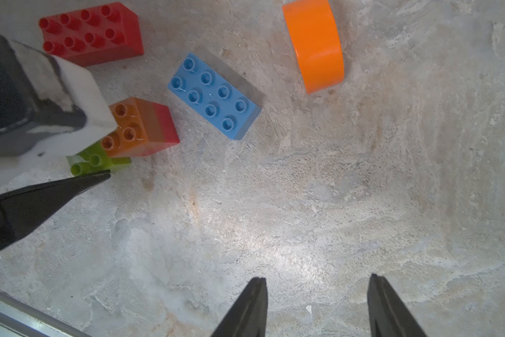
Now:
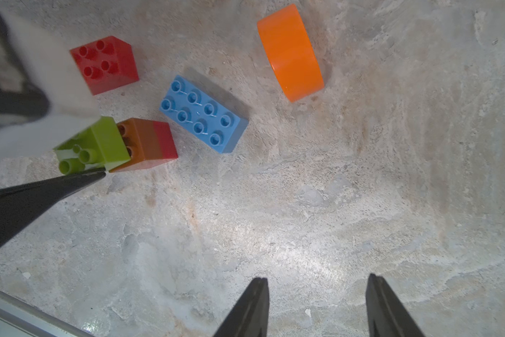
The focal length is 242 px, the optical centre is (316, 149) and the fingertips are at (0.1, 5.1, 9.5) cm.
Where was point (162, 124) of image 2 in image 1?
[162, 107]
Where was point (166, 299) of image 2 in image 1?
[158, 290]
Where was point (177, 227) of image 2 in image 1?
[175, 214]
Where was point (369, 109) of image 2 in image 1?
[385, 108]
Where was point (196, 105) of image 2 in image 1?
[209, 87]
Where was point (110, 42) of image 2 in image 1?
[117, 9]
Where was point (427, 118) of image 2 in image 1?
[441, 122]
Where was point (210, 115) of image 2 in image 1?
[223, 99]
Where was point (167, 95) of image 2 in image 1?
[177, 72]
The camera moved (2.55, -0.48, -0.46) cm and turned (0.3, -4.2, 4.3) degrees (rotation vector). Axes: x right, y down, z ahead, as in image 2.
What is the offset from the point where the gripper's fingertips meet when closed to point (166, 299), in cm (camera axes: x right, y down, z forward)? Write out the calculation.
Match in image 1: (158, 290)
Lens distortion: small
With the camera's turn undone = (158, 290) rotated by (-0.3, 4.2, -4.3) degrees = (192, 296)
Disparity in x = 192 - 166 = 26 px
Pixels from centre = 192 - 316 = -124 px
Depth = (focal length * move right - pixels from centre * move ahead) / disparity = (242 * 2.55 - (-124) * (-0.46)) / 26 = (617.1 - 57.04) / 26 = 560.06 / 26 = 21.5 cm
Right of the camera: about -13.4 cm
Down from the camera: about 12.5 cm
From the fingertips = (right, down, depth) - fingertips = (-13.4, 12.5, 21.5) - (0.1, 5.1, 9.5) = (-13.5, 7.4, 12.0) cm
Is that point where the fingertips would close? no
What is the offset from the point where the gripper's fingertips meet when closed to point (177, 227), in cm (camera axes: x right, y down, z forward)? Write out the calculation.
Match in image 1: (175, 214)
Lens distortion: small
With the camera's turn undone = (175, 214) rotated by (-0.3, 4.2, -4.3) degrees = (203, 222)
Disparity in x = 203 - 177 = 26 px
Pixels from centre = 203 - 316 = -113 px
Depth = (focal length * move right - pixels from centre * move ahead) / disparity = (242 * 2.55 - (-113) * (-0.46)) / 26 = (617.1 - 51.98) / 26 = 565.12 / 26 = 21.7 cm
Right of the camera: about -12.5 cm
Down from the camera: about 6.5 cm
From the fingertips = (right, down, depth) - fingertips = (-12.5, 6.5, 21.7) - (0.1, 5.1, 9.5) = (-12.6, 1.4, 12.2) cm
Is that point where the fingertips would close? no
